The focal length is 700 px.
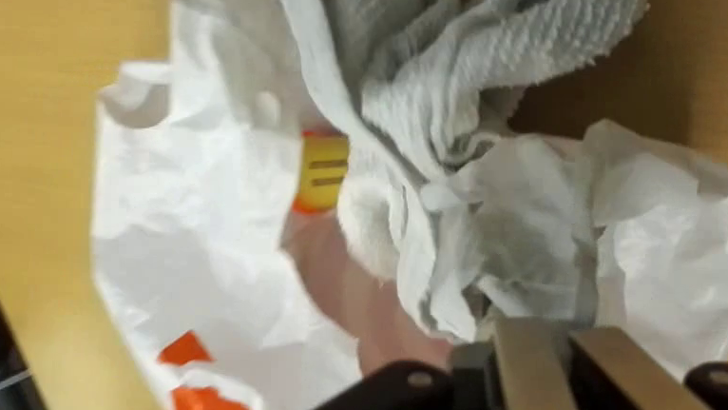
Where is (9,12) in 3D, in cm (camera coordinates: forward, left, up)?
(55.7, 27.2, 14.7)

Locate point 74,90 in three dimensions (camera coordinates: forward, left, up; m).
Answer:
(0.554, 0.223, 0.088)

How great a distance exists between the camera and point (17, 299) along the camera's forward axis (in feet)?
2.517

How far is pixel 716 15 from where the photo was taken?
293 mm

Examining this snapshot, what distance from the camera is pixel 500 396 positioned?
110 mm

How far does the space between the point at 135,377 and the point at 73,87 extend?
0.305 metres

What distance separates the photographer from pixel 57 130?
1.932 ft

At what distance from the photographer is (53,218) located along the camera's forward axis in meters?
0.653

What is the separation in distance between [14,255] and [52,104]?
224mm

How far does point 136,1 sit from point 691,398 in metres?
0.454

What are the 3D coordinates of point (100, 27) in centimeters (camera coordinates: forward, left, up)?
(50.7, 18.5, 12.5)

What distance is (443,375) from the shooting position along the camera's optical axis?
12.0 cm

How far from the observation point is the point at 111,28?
0.501 metres

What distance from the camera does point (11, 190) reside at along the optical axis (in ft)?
2.201

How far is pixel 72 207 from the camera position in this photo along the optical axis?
629 mm
